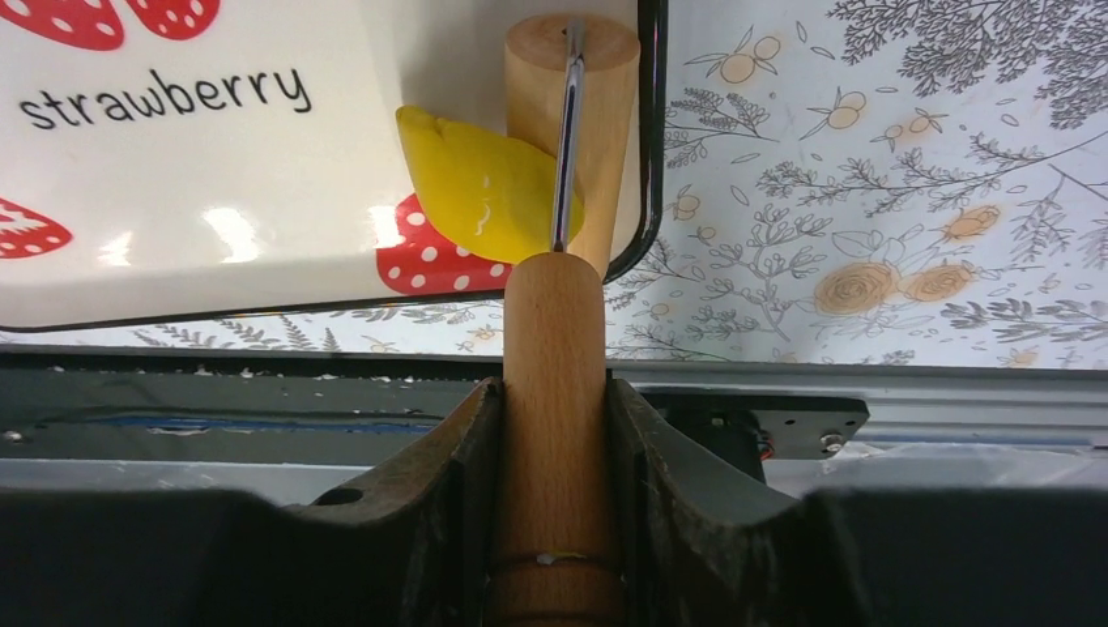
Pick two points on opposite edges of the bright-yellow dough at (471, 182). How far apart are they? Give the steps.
Actual size ≈ 4.0 cm
Edge pixels: (453, 242), (488, 131)
Size in the image = √((488 − 453)² + (242 − 131)²) = 116 px
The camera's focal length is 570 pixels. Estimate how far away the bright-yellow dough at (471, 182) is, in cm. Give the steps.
Depth = focal length × actual size ÷ size in the image = 570 × 4.0 ÷ 116 = 19.7 cm
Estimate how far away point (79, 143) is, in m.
0.217
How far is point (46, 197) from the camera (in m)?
0.237
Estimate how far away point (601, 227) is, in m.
0.194
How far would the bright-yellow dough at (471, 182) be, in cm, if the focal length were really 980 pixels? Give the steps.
Depth = focal length × actual size ÷ size in the image = 980 × 4.0 ÷ 116 = 33.8 cm
